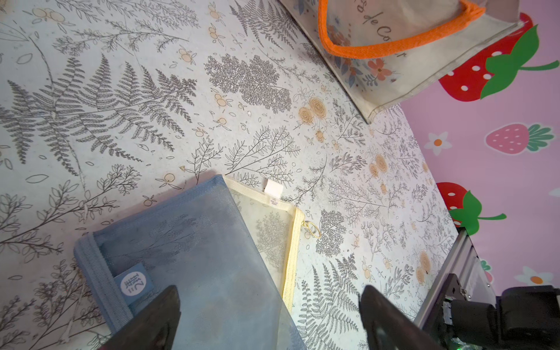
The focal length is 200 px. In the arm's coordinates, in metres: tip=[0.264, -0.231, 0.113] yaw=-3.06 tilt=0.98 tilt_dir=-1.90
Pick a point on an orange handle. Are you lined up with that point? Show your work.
Orange handle: at (374, 51)
Where the gripper would land if lowered vertically: (215, 282)
Gap right in the picture ≈ 0.165 m
Gap up in the picture ≈ 0.273 m
Picture right, in the arm's axes = (cos(yaw), sin(yaw)) = (cos(-3.06), sin(-3.06)) = (-0.997, -0.082)
Picture up, in the arm's axes = (-sin(yaw), cos(yaw)) = (0.082, -0.997)
Move = gap right * picture right + gap up * picture up = 0.165 * (-0.997, -0.082) + 0.273 * (0.082, -0.997) = (-0.142, -0.286) m
Goal = tip + move = (0.264, -0.231) + (-0.142, -0.286) = (0.122, -0.517) m
Length of the move = sqrt((-0.142)^2 + (-0.286)^2) = 0.319 m
Lined up (within 0.02 m)? 0.319 >= 0.02, so no
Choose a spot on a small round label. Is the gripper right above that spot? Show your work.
Small round label: at (133, 283)
Where the gripper would land if lowered vertically: (215, 282)
Gap right in the picture ≈ -0.062 m
Gap up in the picture ≈ 0.001 m
Picture right, in the arm's axes = (cos(yaw), sin(yaw)) = (cos(-3.06), sin(-3.06)) = (-0.997, -0.082)
Picture up, in the arm's axes = (-sin(yaw), cos(yaw)) = (0.082, -0.997)
Move = gap right * picture right + gap up * picture up = -0.062 * (-0.997, -0.082) + 0.001 * (0.082, -0.997) = (0.062, 0.004) m
Goal = tip + move = (0.264, -0.231) + (0.062, 0.004) = (0.326, -0.227) m
Length of the move = sqrt(0.062^2 + 0.004^2) = 0.062 m
Lined up (within 0.02 m)? 0.062 >= 0.02, so no
